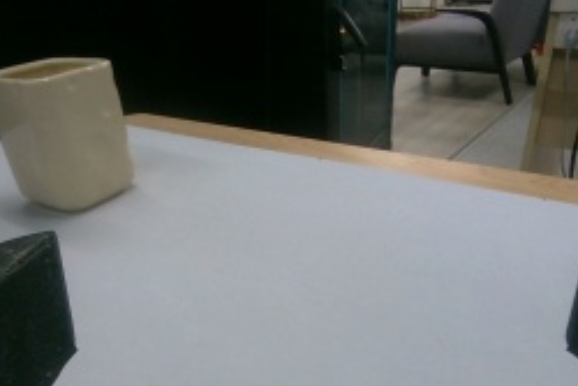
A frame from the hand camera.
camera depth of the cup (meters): 0.366
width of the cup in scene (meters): 0.096
